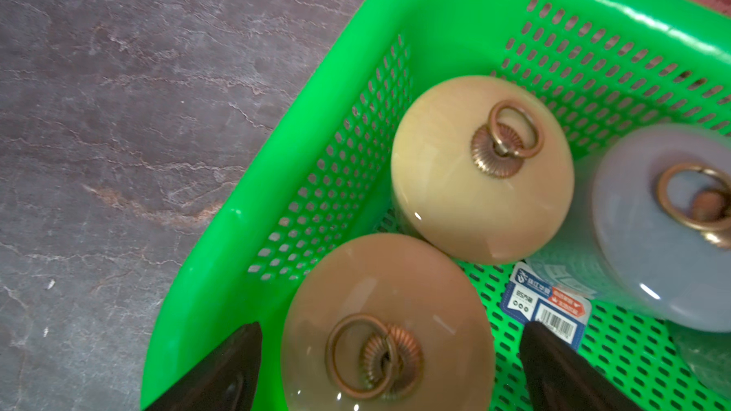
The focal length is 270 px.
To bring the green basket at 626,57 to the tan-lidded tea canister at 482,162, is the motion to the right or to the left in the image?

left

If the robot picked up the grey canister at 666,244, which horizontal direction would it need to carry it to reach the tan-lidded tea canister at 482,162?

left

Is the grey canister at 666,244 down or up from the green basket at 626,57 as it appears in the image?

down

